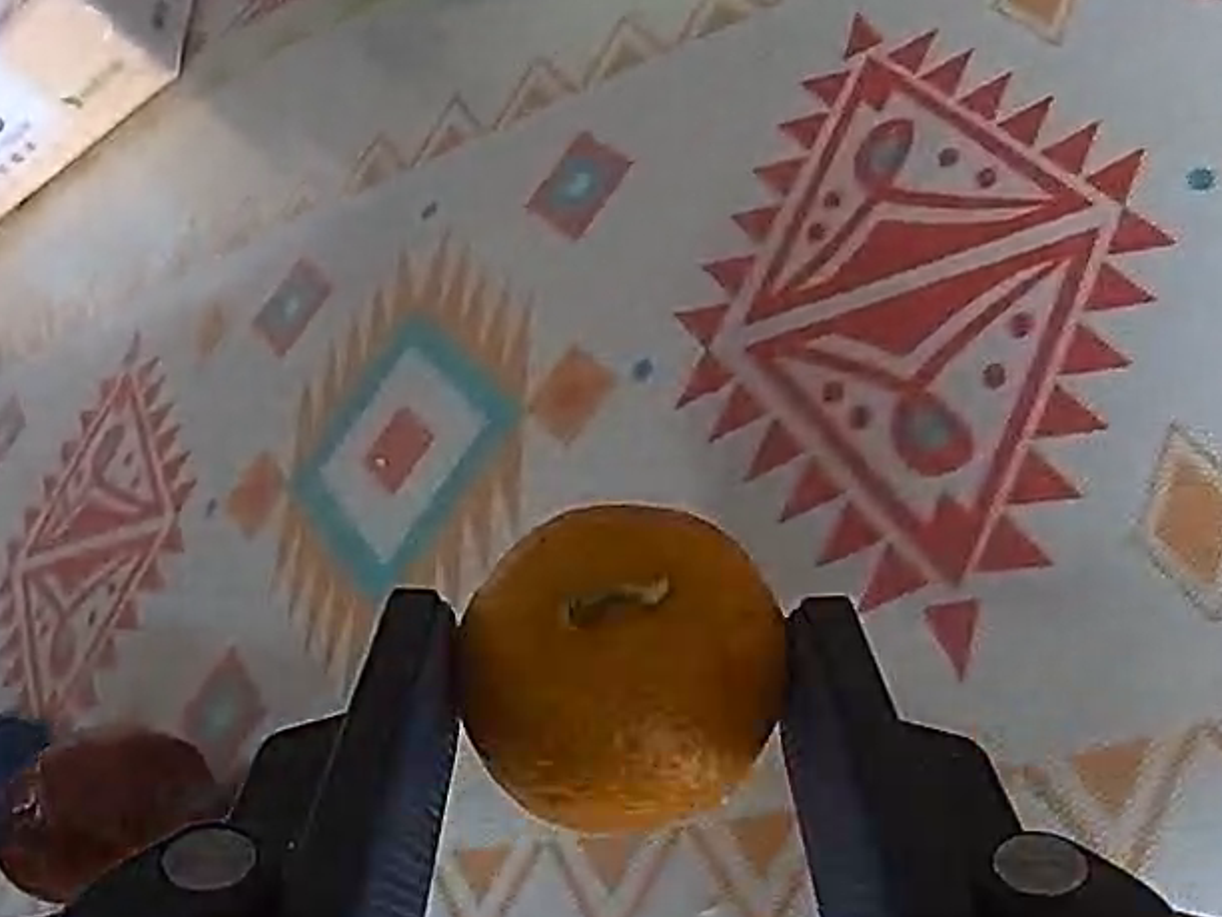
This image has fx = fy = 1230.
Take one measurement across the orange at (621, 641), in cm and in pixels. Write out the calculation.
Actual size ≈ 3.2 cm
Opposite edges: (621, 506), (621, 832)
Size in the image = 832 − 506 = 326 px
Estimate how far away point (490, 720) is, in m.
0.11
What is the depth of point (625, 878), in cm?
14.5
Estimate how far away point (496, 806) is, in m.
0.16
